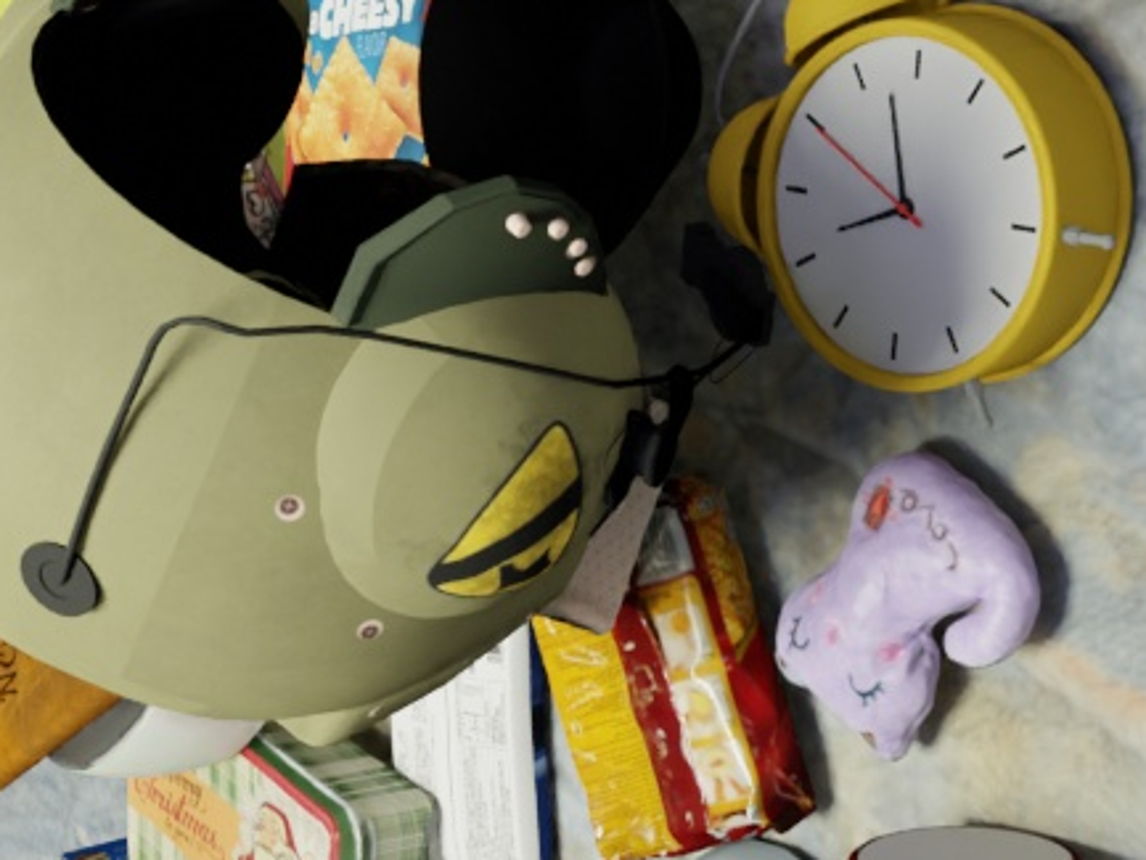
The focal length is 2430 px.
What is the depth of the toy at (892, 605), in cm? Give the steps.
Edge pixels: (997, 503), (819, 706)
Physical size ≈ 8.7 cm
Size in the image = √((997 − 819)² + (706 − 503)²) = 270 px
Distance from the camera = focal length × physical size ÷ size in the image = 2430 × 8.7 ÷ 270 = 78.3 cm
